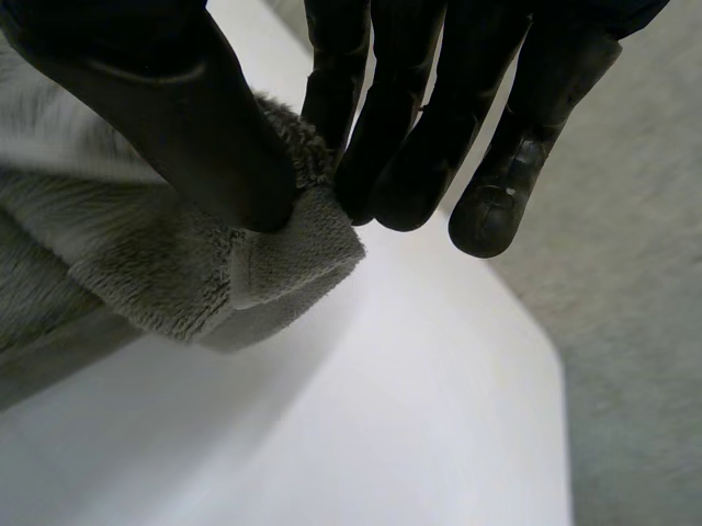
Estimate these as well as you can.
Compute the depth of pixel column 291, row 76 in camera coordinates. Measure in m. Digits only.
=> 0.534
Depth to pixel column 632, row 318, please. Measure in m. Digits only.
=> 0.575
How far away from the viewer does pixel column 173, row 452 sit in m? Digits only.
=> 0.184
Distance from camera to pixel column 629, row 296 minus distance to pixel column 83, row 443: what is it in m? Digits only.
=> 0.404
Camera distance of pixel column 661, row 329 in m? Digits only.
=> 0.565
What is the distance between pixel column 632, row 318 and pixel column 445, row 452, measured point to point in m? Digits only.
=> 0.413
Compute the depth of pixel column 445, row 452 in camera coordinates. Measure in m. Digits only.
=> 0.310
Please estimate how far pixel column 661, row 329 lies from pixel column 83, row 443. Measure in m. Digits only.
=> 0.655
